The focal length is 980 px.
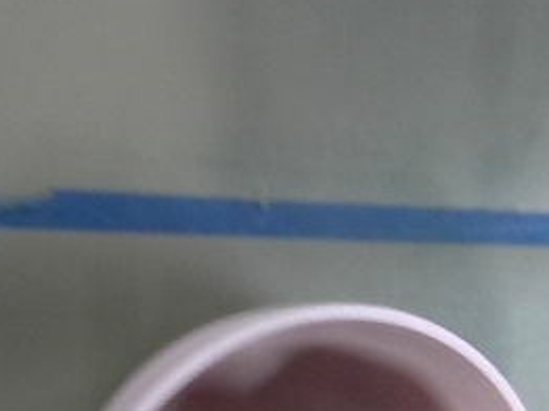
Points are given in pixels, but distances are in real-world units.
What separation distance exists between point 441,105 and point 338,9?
1.58 inches

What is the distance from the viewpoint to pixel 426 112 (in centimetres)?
27.1

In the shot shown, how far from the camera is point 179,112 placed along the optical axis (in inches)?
9.57

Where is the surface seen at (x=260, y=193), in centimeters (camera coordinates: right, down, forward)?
(-0.4, -0.3, 25.4)

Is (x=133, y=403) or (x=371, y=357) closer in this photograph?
(x=133, y=403)

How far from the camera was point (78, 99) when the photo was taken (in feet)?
0.764

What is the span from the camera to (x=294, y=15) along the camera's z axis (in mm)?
253

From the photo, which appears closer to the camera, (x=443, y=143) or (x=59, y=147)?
(x=59, y=147)

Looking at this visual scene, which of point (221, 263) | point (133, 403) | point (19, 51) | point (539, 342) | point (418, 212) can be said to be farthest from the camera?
point (539, 342)

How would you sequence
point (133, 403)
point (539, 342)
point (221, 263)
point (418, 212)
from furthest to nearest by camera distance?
point (539, 342) → point (418, 212) → point (221, 263) → point (133, 403)

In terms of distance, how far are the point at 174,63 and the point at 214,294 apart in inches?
2.33

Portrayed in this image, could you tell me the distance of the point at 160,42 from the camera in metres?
0.240

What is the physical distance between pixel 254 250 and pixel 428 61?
70mm

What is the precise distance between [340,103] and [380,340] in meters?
0.064

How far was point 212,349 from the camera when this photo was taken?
21.3 cm

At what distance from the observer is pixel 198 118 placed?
245 mm

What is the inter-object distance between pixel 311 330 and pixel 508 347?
0.259 ft

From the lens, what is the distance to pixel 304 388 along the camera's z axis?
0.247 meters

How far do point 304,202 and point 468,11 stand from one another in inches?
2.75

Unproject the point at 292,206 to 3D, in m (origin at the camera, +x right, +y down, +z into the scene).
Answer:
(0.005, 0.000, 0.258)

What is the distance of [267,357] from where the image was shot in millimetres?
241

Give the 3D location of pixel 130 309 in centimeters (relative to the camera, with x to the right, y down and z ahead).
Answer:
(-3.6, 2.6, 24.3)
